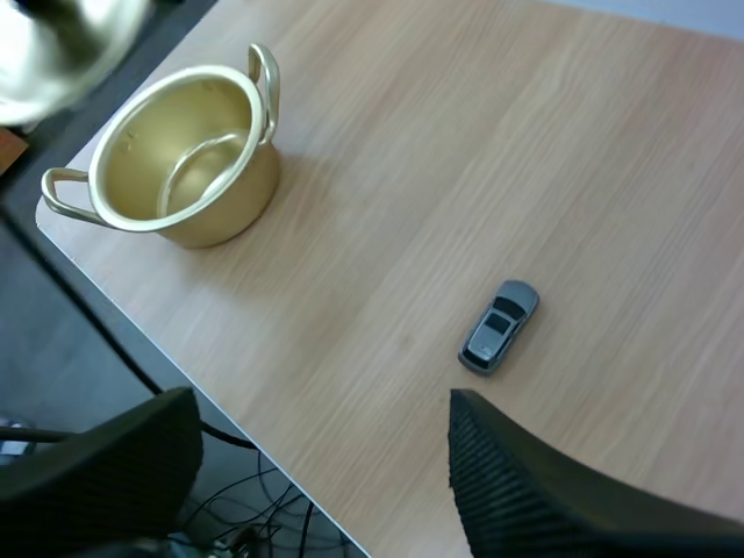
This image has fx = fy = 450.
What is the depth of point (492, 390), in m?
0.29
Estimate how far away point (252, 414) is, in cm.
33.0
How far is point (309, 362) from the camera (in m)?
0.33
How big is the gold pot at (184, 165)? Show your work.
Real size ~ 17.8 cm
Opposite edges: (82, 219), (277, 115)
Size in pixels = sqrt((277 - 82)**2 + (219 - 115)**2) = 221 px
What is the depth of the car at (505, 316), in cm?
29.4
